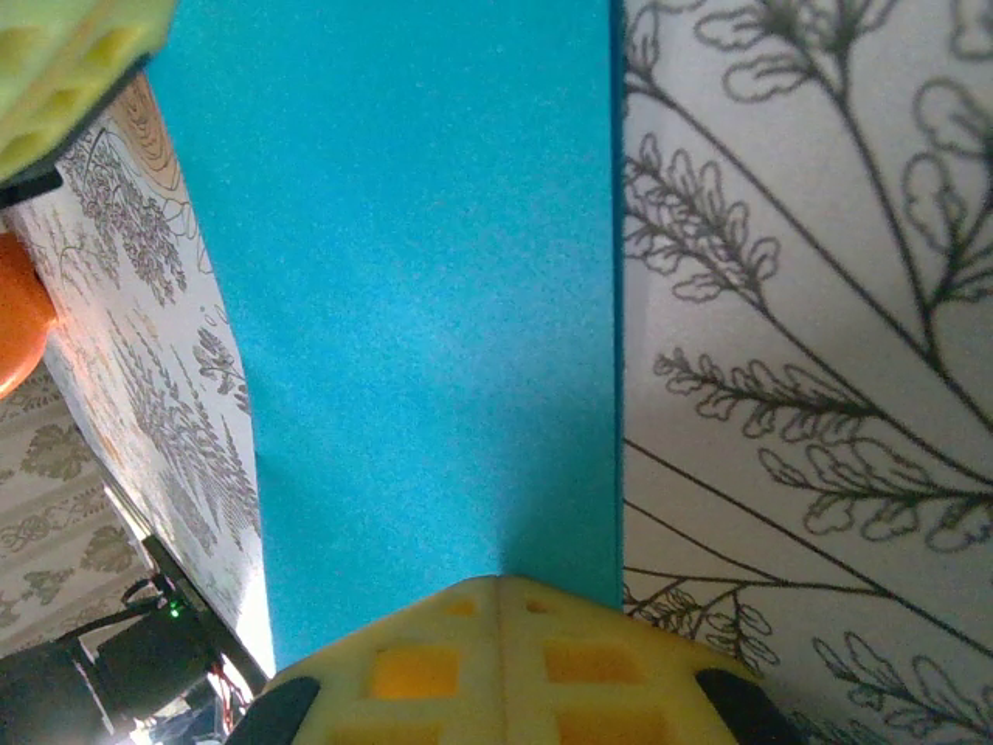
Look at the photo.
<question>Estimate the left/right move needed to align the gripper with the paper near (419, 280). Answer in centimeters.</question>
<answer>1.1 centimeters left.</answer>
